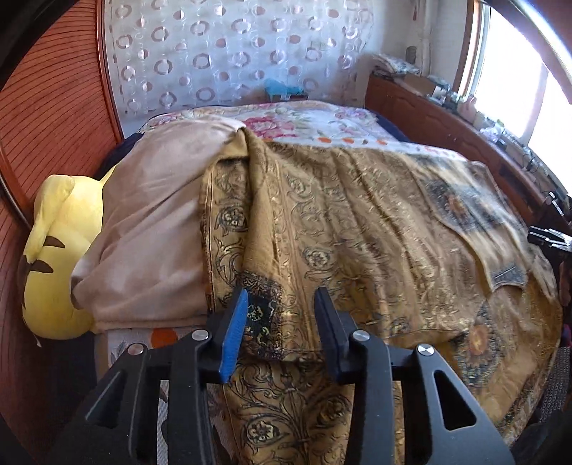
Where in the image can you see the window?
(515, 72)

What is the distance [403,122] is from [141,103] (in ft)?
7.384

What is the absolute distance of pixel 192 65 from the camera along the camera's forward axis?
4.081ft

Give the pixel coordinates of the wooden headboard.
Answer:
(46, 118)

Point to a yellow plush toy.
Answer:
[57,250]

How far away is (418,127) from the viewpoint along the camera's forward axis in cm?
133.6

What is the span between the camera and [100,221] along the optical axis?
0.360 m

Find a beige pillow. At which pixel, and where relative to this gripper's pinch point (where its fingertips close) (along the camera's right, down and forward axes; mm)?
(153,215), offset (-92, -52, 10)

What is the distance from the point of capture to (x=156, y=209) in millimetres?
143

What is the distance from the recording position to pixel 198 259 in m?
0.131

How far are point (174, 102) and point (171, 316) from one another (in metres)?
1.974

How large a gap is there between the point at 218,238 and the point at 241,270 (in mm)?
26

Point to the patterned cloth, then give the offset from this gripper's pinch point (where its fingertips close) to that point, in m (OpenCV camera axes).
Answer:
[358, 233], offset (0.065, -0.040, 0.046)

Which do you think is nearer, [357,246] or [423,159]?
[357,246]

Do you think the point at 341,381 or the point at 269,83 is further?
the point at 269,83

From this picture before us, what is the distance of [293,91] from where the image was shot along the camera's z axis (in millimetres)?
1568

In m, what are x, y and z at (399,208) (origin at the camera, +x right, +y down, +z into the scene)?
(0.121, -0.031, 0.199)

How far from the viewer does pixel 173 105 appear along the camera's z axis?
1.461m

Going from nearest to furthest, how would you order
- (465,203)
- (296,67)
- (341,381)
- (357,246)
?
(341,381) < (357,246) < (465,203) < (296,67)

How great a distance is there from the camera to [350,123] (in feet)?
3.386

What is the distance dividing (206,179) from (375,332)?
6.36 inches

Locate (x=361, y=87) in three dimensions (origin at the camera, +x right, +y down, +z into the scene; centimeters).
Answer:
(80.7, -151.0, 170.4)
